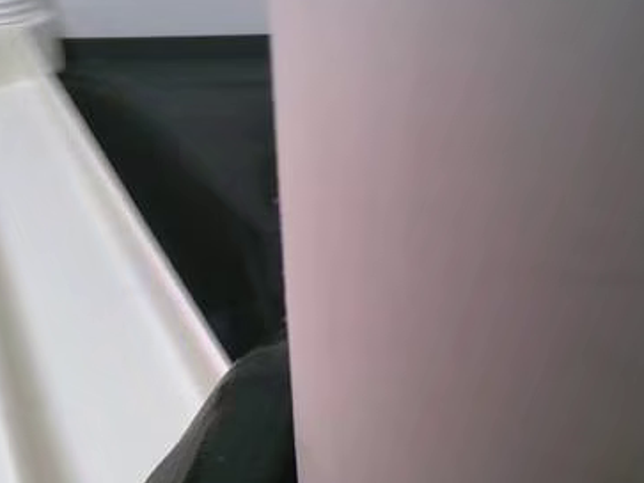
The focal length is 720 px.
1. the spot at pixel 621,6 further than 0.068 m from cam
No.
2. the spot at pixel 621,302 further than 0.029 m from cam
Yes.
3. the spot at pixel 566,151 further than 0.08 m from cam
No.
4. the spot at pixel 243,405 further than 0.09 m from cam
No.
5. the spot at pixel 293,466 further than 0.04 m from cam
Yes.
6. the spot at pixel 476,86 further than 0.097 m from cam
No.
